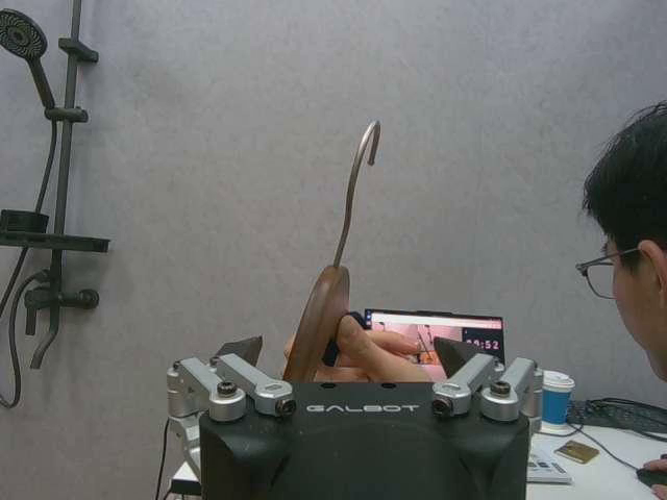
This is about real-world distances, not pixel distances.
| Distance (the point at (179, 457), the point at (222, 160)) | 0.876 m |
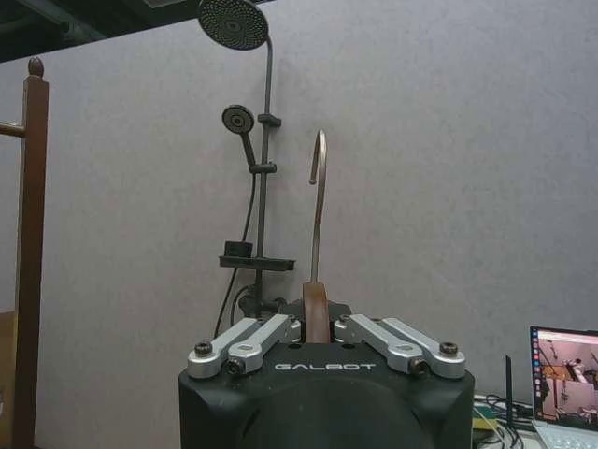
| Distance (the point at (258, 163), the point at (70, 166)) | 1.142 m |
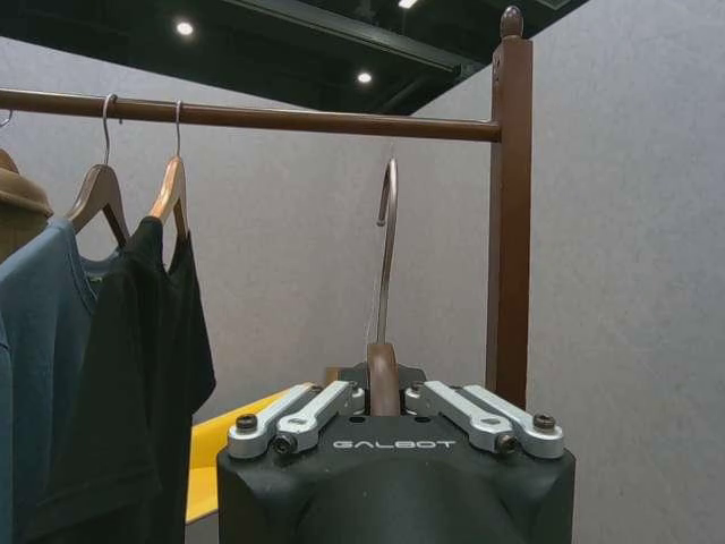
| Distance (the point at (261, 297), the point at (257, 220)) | 0.212 m |
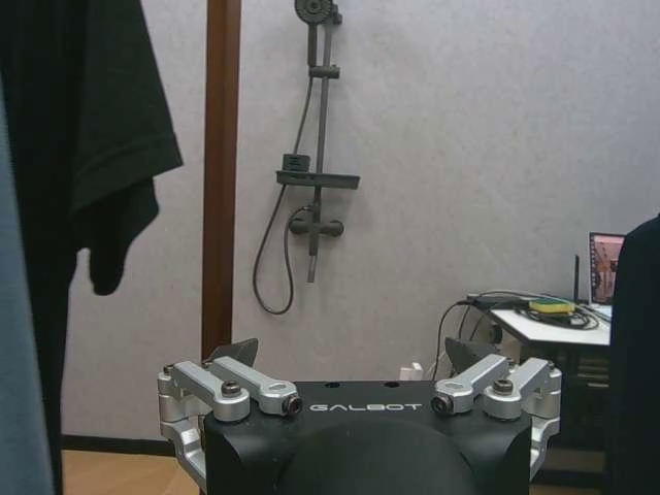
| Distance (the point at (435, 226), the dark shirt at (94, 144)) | 1.366 m |
